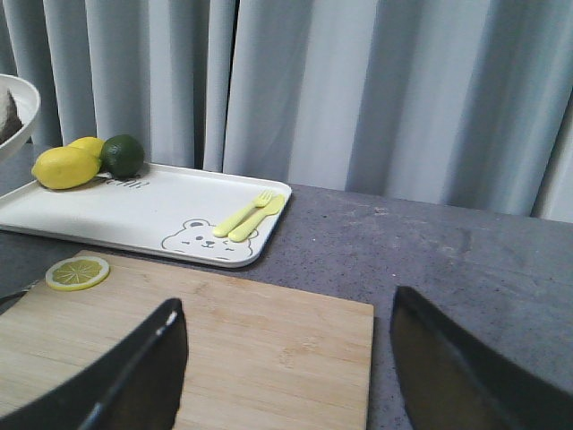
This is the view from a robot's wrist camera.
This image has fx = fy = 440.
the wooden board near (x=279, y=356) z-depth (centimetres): 37
